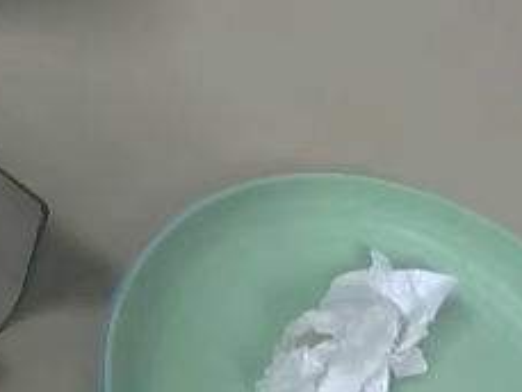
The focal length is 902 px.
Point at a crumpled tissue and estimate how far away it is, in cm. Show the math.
Pixel: (357, 351)
Opposite edges: (314, 308), (390, 381)
Span in the image = √((390 - 314)² + (381 - 308)²) = 105 px
Real span ≈ 3.6 cm
Distance from the camera = focal length × real span / span in the image = 902 × 3.6 / 105 = 30.9 cm
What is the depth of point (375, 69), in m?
0.42
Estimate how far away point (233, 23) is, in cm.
41.8
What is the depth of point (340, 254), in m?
0.34
